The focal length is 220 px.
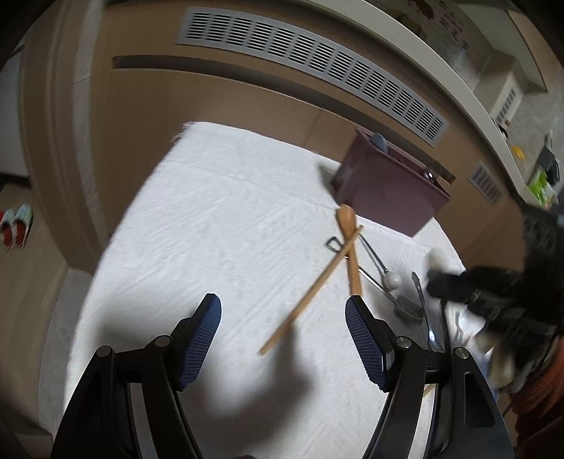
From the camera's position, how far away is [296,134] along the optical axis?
1.354ft

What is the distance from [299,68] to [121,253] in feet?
1.260

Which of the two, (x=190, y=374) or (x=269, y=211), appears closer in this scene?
(x=190, y=374)

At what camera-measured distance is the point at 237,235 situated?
21.0 centimetres

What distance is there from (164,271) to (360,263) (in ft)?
0.691

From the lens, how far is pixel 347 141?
42.4 cm

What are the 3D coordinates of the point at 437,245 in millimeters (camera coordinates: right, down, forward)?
(334, 31, 385)

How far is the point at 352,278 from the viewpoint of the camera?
0.728 feet

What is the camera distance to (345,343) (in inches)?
6.67

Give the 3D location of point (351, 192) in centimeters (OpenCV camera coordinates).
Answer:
(9.9, -5.3, 30.2)

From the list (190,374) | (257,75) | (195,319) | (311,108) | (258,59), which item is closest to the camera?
(190,374)

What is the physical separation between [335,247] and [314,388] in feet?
0.527

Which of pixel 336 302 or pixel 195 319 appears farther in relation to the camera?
pixel 336 302

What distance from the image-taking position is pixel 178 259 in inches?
6.65

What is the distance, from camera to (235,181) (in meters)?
0.268

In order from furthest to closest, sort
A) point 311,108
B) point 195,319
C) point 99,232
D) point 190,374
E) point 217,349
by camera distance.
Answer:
1. point 99,232
2. point 311,108
3. point 217,349
4. point 195,319
5. point 190,374

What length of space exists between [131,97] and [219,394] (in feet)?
1.641

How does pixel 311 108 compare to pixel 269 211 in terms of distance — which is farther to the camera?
pixel 311 108

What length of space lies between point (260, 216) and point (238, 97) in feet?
0.857

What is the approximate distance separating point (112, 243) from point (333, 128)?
1.369 ft

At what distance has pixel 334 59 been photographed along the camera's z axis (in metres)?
0.299

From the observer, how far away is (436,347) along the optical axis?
197mm

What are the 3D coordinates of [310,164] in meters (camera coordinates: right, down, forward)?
(0.052, -0.118, 0.387)
